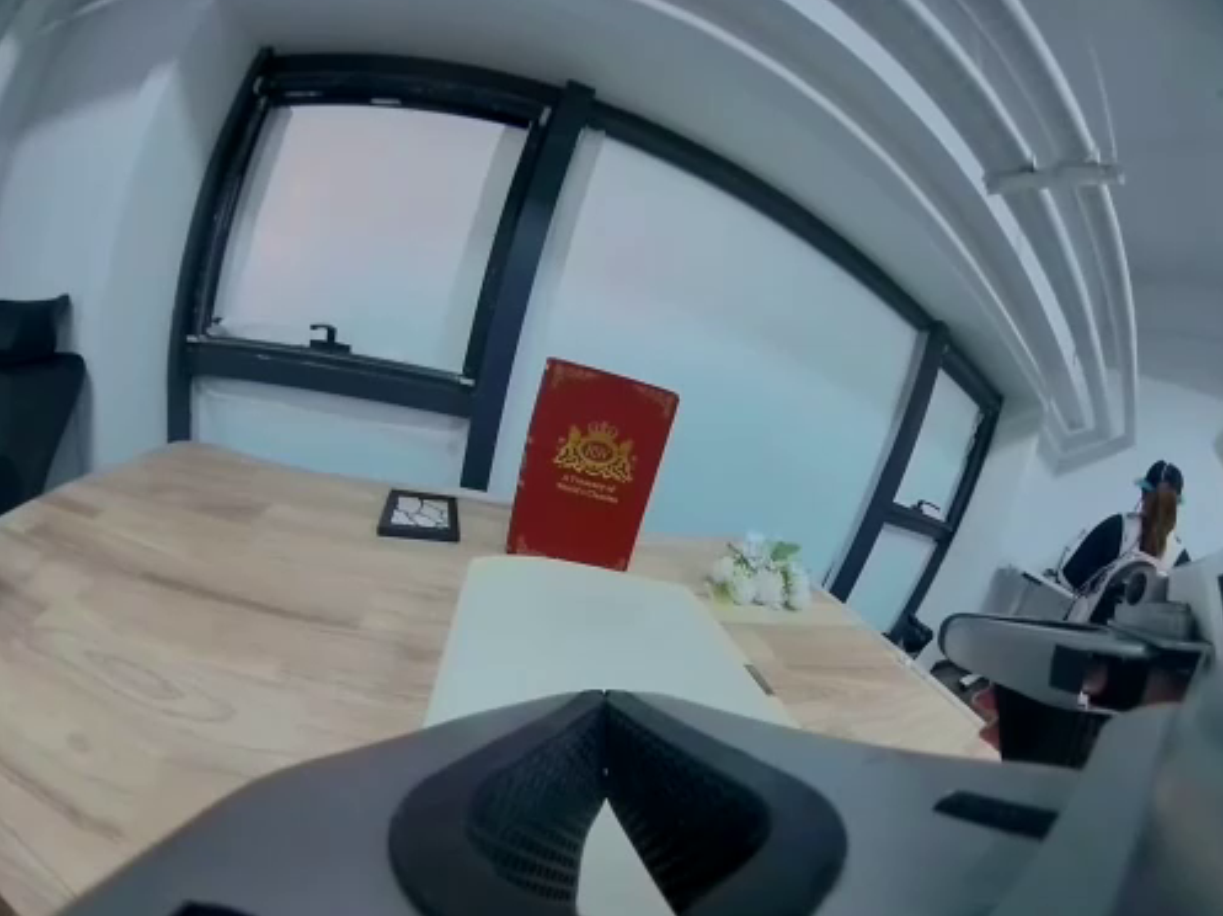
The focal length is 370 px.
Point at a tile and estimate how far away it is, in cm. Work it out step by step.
Location: (419, 515)
Edges: (383, 512), (459, 519)
Size in pixels = √((459 − 383)² + (519 − 512)²) = 76 px
Physical size ≈ 11.4 cm
Depth = focal length × physical size ÷ size in pixels = 370 × 11.4 ÷ 76 = 55.5 cm
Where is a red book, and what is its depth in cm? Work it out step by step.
Location: (589, 466)
Edges: (525, 453), (653, 485)
Size in pixels = √((653 − 525)² + (485 − 453)²) = 132 px
Physical size ≈ 17.3 cm
Depth = focal length × physical size ÷ size in pixels = 370 × 17.3 ÷ 132 = 48.5 cm
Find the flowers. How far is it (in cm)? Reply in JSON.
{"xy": [759, 572], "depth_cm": 56.1}
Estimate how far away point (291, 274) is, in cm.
70.5
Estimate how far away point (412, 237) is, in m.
0.76
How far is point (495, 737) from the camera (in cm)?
8.1
